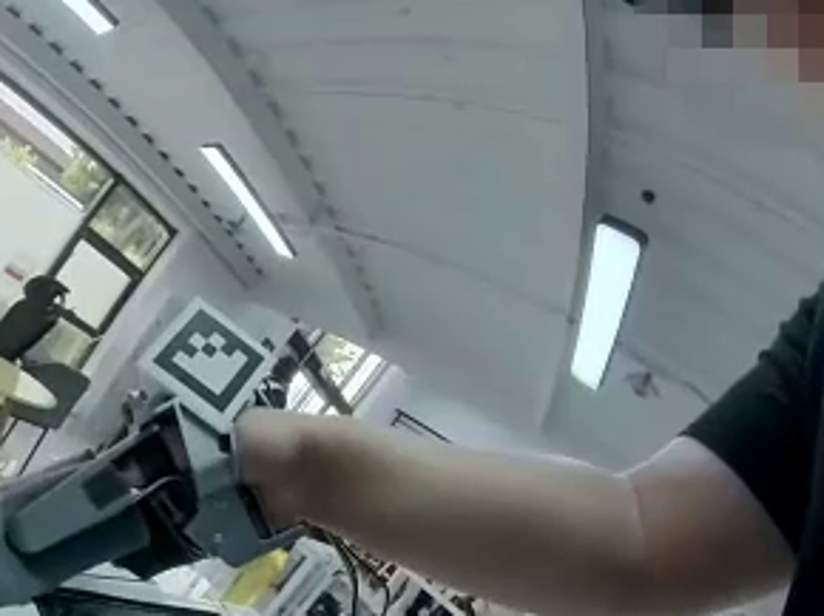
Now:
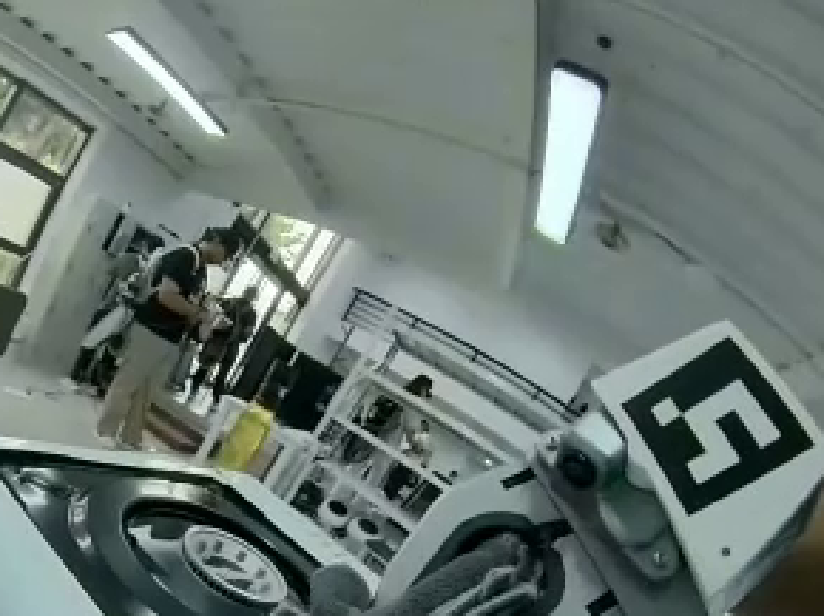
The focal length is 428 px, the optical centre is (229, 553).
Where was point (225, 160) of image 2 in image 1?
[290, 279]
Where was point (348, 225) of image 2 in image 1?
[395, 353]
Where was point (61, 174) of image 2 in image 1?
[140, 268]
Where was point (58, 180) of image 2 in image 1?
[137, 273]
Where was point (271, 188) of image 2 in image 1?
[328, 311]
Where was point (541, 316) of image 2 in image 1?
[571, 455]
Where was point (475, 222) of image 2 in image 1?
[515, 362]
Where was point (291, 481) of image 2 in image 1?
[310, 591]
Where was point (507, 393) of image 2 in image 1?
hidden
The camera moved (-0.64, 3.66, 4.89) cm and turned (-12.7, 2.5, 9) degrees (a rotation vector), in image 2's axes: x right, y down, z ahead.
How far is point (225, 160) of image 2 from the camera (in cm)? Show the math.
Same point in image 1: (290, 279)
Lens distortion: too large to triangulate
Depth ≈ 366.2 cm
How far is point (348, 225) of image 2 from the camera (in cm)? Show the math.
Same point in image 1: (395, 353)
Lens distortion: too large to triangulate
Depth ≈ 357.6 cm
